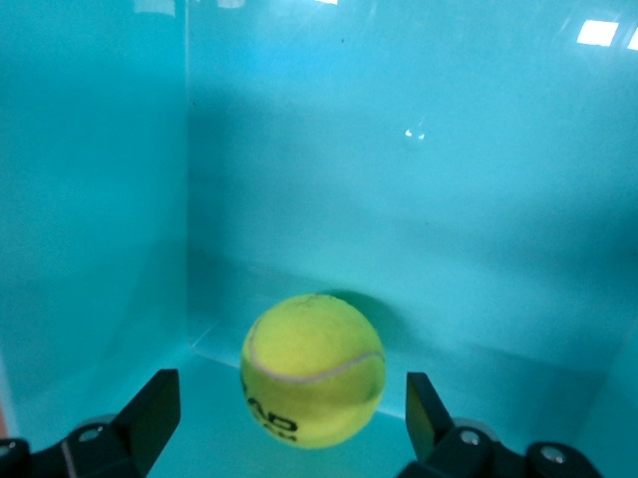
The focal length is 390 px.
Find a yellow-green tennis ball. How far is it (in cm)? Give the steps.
Location: (313, 360)
Edge pixels: (312, 295), (312, 447)
Span in pixels = 447 - 295 = 152 px
Real span ≈ 6.4 cm
Depth = focal length × real span / span in pixels = 390 × 6.4 / 152 = 16.4 cm
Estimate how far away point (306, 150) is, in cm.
17.7
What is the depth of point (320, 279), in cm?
19.9
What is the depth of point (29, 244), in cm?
13.1
